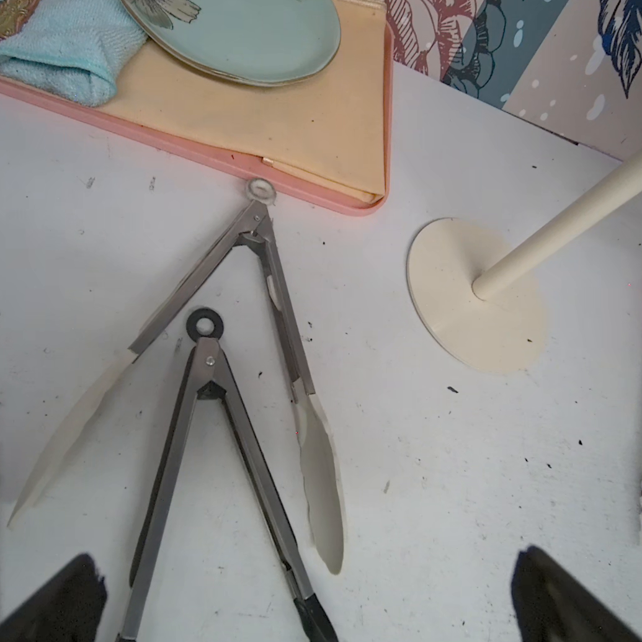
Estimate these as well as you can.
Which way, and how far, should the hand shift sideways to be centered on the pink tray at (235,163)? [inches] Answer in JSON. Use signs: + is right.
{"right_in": -2.0}
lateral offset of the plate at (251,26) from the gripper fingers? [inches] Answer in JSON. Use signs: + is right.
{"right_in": -1.7}
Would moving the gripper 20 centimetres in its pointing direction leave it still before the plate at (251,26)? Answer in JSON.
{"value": true}
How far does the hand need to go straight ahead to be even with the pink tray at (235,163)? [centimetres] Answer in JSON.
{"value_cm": 27.8}
